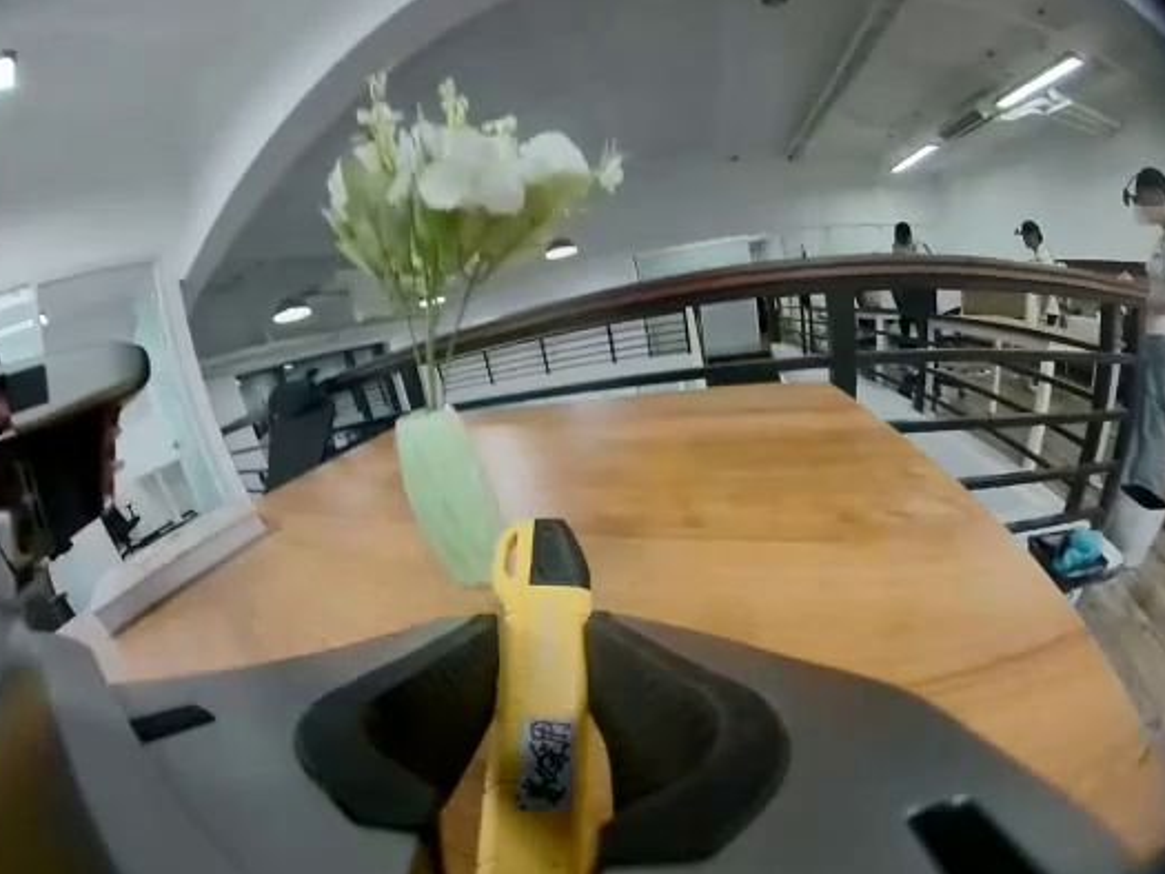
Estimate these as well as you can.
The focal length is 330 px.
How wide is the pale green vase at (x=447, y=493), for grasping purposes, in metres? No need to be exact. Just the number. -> 0.06
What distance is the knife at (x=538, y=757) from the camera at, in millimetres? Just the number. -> 80
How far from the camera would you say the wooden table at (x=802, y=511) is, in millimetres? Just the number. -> 249
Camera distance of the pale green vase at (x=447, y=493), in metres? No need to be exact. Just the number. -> 0.21
